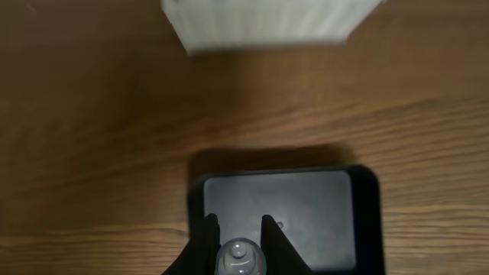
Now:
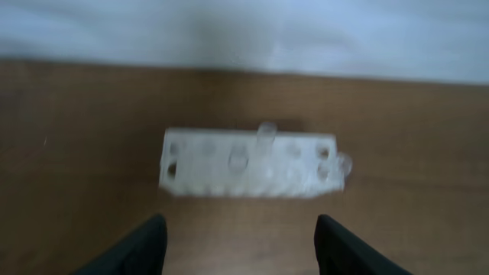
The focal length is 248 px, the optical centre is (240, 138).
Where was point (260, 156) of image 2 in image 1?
out of view
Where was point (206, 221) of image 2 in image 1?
[226, 82]
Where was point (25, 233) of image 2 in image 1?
[43, 109]
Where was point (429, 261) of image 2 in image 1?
[479, 106]
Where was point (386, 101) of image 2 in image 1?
out of view
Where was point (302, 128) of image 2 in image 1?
out of view
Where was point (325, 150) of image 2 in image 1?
out of view
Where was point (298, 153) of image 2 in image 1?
out of view
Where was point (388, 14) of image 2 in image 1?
out of view
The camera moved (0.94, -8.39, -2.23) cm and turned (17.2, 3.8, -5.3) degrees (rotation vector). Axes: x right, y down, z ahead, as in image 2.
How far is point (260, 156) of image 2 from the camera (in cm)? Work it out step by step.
Same point in image 1: out of view, so can't triangulate
Depth by eye ≈ 24.9 cm
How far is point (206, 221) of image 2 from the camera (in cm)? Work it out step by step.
Same point in image 1: (226, 82)
Lens distortion: small
Corrected for the turn = (226, 82) rotated by (-17.2, -3.8, 5.3) degrees = (212, 155)
Disparity in y = 155 - 221 = -66 px
Pixels from centre = 155 - 138 = 17 px
Depth = (focal length · move down - pixels from centre · move ahead) / disparity = (248 · (-8.39) - 17 · (-2.23)) / (-66) = (-2080.72 - (-37.91)) / (-66) = -2042.81 / (-66) = 31.0 cm
